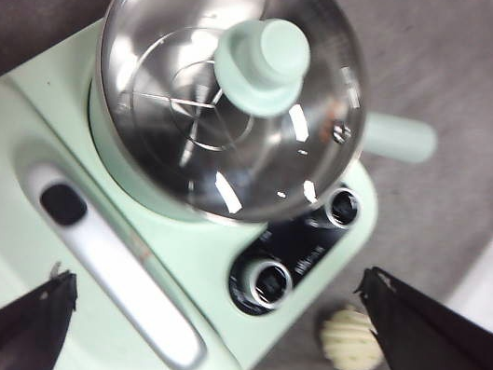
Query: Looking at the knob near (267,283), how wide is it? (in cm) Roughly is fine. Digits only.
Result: 3
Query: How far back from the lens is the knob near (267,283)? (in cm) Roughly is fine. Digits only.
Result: 30
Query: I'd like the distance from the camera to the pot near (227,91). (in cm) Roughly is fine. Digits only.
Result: 21
